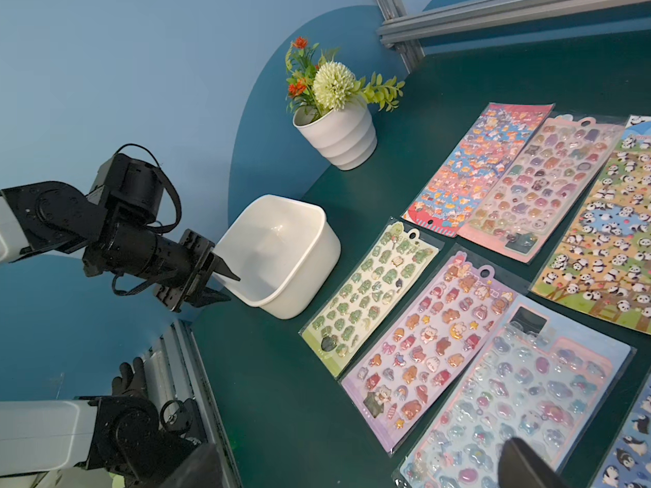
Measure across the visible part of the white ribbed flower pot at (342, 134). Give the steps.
Physical span ≈ 11.5 cm
Edge pixels: (308, 141), (375, 131)
Apparent span = √((375 − 308)² + (141 − 131)²) = 68 px
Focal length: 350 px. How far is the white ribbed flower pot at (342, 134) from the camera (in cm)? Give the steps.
Distance from the camera = focal length × physical span / apparent span = 350 × 11.5 / 68 = 59.2 cm
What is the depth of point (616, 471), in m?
0.24
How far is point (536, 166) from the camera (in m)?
0.42
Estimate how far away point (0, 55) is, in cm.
46.3
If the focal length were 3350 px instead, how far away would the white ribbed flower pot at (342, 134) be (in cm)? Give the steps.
Distance from the camera = focal length × physical span / apparent span = 3350 × 11.5 / 68 = 566.5 cm
